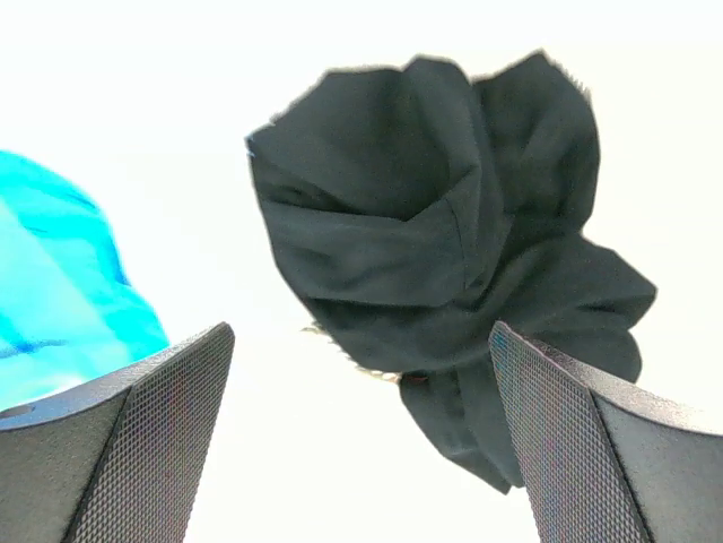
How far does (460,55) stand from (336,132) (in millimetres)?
218

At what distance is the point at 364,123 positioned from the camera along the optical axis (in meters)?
0.291

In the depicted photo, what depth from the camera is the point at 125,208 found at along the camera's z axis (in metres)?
0.560

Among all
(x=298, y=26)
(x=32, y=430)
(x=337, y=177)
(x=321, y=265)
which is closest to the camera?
(x=32, y=430)

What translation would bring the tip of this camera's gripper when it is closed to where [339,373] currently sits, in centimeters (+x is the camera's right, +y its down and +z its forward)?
(-2.7, 8.6, 30.8)

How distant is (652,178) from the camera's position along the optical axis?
38.5cm

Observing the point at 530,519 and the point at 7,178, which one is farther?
the point at 7,178

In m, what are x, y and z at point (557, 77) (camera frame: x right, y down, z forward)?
(0.142, -0.147, 0.326)

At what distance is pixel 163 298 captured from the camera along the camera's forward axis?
1.745 feet

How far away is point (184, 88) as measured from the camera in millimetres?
548

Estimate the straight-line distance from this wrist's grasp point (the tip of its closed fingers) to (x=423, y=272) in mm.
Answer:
137

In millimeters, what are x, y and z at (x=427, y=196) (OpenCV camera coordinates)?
(37, -48, 270)

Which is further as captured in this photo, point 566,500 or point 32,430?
point 566,500

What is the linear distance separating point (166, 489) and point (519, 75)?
1.156ft

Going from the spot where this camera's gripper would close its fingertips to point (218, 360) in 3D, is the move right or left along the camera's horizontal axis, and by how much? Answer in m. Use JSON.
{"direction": "left", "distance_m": 0.044}

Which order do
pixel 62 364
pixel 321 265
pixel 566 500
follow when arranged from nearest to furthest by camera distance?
1. pixel 566 500
2. pixel 321 265
3. pixel 62 364

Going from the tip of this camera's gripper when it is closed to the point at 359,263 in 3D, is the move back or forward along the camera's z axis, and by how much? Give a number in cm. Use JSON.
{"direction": "forward", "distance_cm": 14.2}

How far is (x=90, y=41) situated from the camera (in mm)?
482

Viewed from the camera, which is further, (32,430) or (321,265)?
(321,265)

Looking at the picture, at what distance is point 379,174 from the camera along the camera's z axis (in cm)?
27.9

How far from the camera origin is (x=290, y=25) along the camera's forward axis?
451 mm

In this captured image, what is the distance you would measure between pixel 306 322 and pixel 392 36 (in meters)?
0.284

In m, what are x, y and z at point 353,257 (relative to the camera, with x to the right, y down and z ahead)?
(-0.009, -0.011, 0.291)

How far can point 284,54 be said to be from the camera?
19.66 inches

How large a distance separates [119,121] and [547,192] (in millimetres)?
541

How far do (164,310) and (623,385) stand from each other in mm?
530

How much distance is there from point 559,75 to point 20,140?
0.709 metres
